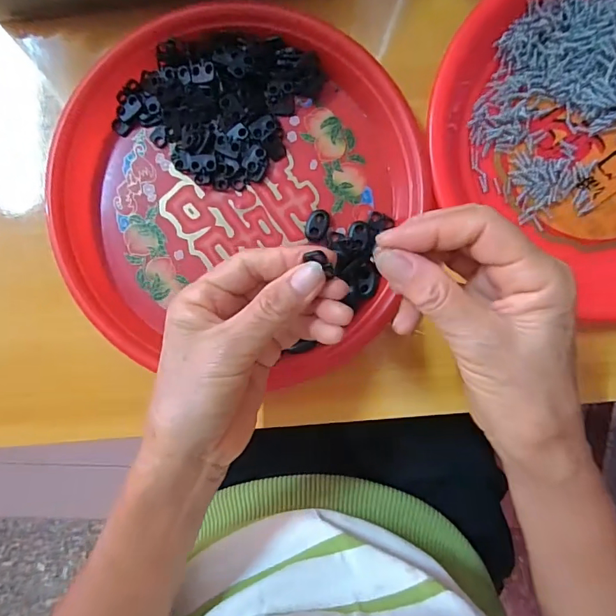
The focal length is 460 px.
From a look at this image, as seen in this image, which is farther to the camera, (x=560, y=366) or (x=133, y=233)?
(x=133, y=233)

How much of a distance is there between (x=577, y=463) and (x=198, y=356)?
18.5cm

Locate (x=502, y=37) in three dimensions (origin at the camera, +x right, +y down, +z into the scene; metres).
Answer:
(0.128, -0.178, 0.311)

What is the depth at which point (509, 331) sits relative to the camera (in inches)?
7.95

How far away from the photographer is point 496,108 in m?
0.32

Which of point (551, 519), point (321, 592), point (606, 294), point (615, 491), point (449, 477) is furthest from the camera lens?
point (615, 491)

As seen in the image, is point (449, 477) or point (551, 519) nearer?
point (551, 519)

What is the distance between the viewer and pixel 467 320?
20.4cm

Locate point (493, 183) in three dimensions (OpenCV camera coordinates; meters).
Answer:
(0.127, -0.085, 0.320)

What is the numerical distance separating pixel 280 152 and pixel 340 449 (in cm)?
26.6

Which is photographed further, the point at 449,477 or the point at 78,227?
the point at 449,477

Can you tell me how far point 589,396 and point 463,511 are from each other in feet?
0.46

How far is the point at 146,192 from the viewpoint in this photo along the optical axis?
0.32 metres

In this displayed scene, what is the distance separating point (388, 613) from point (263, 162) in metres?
0.30

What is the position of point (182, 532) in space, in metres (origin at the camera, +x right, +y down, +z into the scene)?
(-0.070, 0.124, 0.245)

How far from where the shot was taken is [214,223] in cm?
31.8

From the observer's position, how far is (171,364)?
224mm

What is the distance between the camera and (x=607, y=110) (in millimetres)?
313

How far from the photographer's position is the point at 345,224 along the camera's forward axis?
1.047 feet

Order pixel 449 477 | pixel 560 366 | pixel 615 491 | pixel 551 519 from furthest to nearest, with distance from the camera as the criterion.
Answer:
pixel 615 491 > pixel 449 477 > pixel 551 519 > pixel 560 366

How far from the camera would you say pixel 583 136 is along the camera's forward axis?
318 mm

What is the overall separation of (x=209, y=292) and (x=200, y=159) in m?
0.12

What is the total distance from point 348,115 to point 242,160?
0.261 feet
